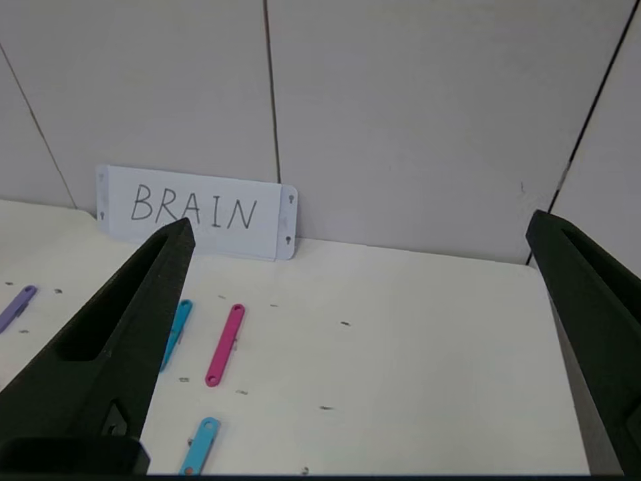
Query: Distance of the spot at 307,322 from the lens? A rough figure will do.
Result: Around 611 millimetres.
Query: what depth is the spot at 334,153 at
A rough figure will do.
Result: 631 millimetres, roughly.
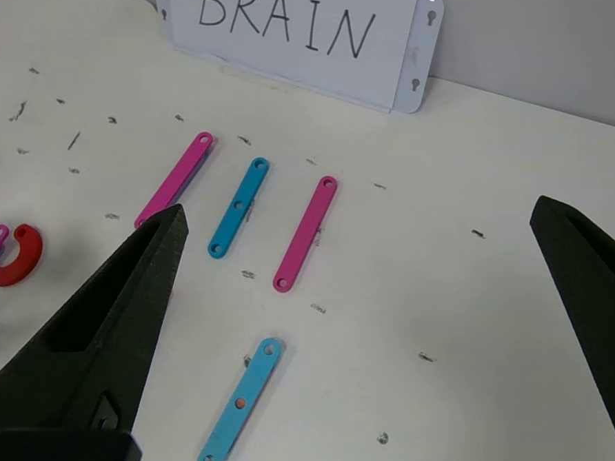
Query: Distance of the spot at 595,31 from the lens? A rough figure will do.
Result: Around 376 millimetres.
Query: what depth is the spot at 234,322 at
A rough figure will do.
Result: 421 millimetres, roughly.
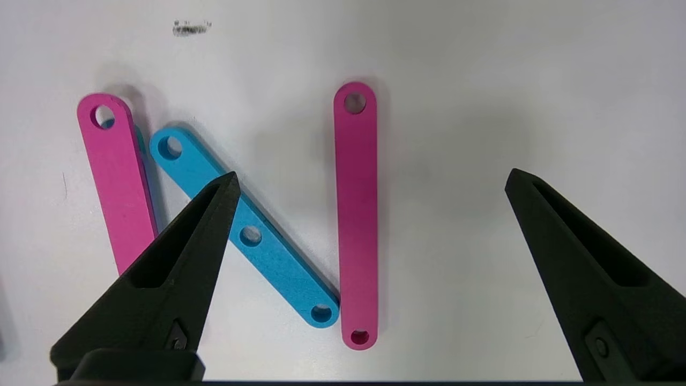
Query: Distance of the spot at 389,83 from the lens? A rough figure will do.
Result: Around 147 millimetres.
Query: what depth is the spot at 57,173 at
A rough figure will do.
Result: 155 millimetres, roughly.
